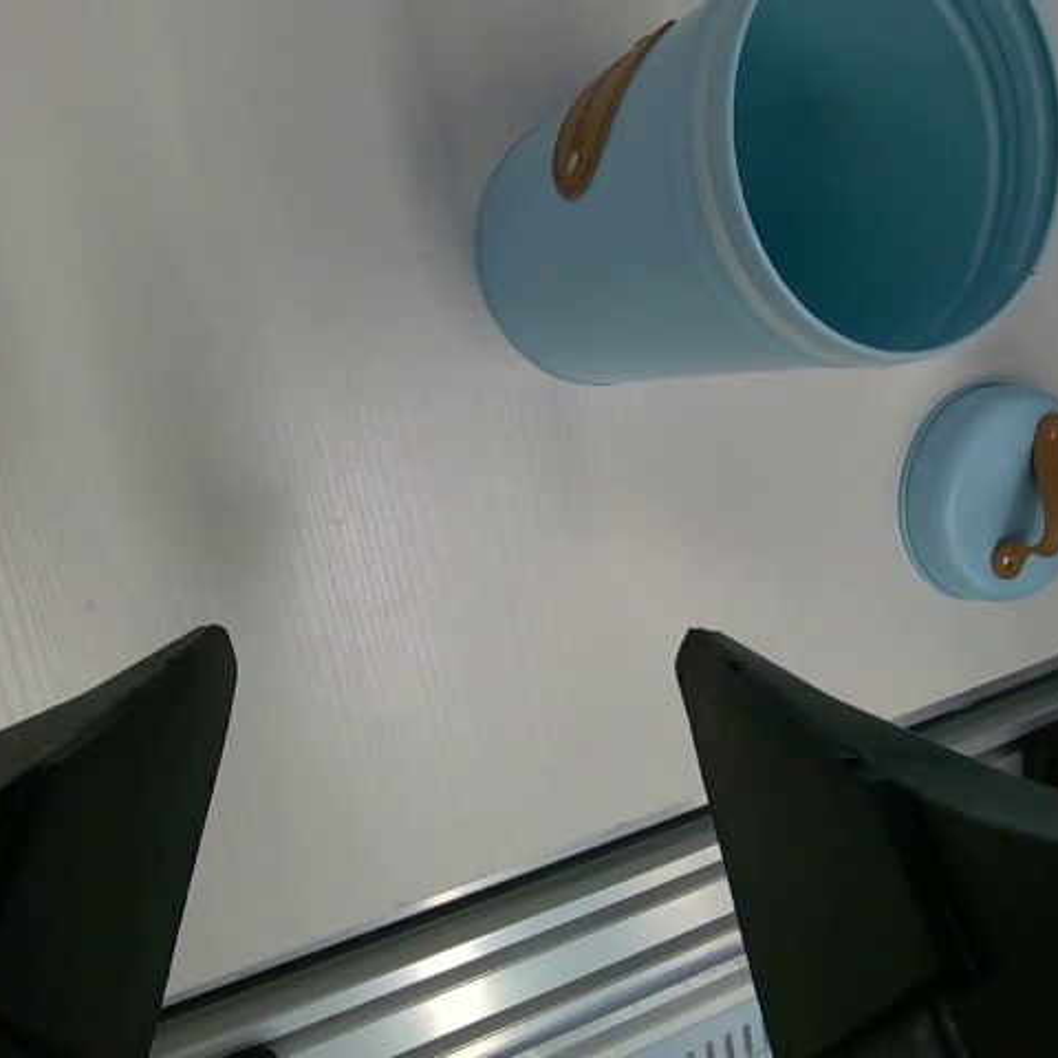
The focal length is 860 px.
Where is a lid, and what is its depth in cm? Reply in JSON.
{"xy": [1001, 463], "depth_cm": 40.5}
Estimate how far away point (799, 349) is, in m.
0.214
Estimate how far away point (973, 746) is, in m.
0.447
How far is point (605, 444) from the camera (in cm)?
35.5
